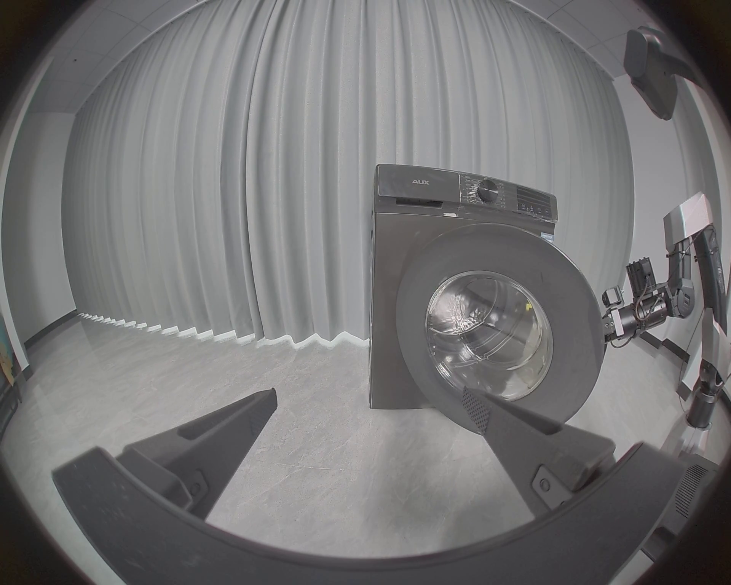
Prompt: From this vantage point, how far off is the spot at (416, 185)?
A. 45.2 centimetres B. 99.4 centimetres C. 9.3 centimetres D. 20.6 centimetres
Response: A.

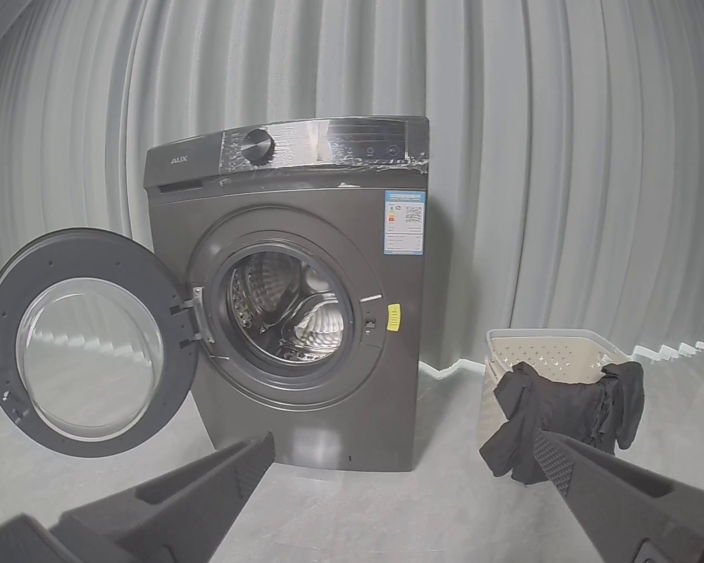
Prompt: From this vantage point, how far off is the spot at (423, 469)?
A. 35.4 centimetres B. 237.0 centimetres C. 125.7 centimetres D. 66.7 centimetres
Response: D.

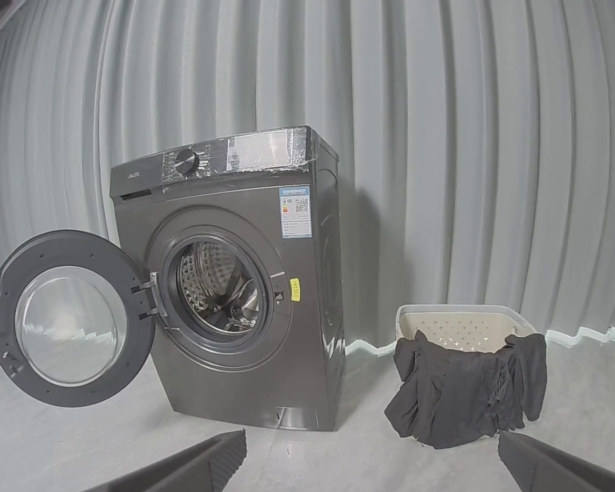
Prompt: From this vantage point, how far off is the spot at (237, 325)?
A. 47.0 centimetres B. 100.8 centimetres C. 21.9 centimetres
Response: B.

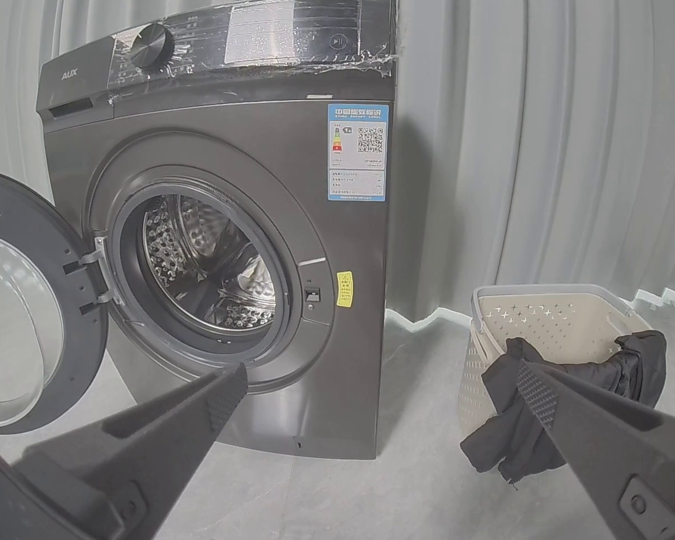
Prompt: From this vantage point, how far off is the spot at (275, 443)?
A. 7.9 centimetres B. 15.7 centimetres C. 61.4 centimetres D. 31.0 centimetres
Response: C.

